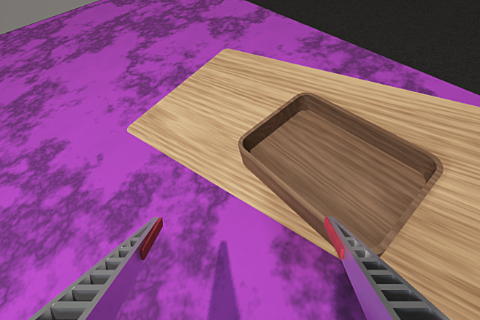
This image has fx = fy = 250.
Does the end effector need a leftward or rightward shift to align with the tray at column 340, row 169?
Right.
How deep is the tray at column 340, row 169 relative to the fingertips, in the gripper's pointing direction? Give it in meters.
~0.105 m.
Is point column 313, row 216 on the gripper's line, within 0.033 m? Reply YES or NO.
NO.
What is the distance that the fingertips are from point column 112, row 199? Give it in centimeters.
~19.3 cm.
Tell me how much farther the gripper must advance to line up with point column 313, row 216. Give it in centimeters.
~5.1 cm.
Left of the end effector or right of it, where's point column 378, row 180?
Right.
